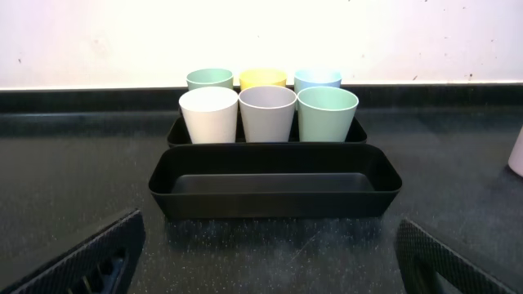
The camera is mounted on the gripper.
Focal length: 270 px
**Which direction, right or left, gets the stored white cup at [209, 102] over to the black tray at [315, 180]?**
Right

**Tell me the move, in the camera's own directions (left/right, up/down, forward/back), that brings the yellow cup at [260, 77] to where the stored white cup at [209, 102] is.**
Left by 73 millimeters, down by 54 millimeters and back by 67 millimeters

**Which way, up or down in the image, would the black tray at [315, 180] have to slide to end up at the yellow cup at [260, 77]?**
Up

**Is the stored white cup at [209, 102] more than 50 millimeters wide? Answer yes or no.**
Yes

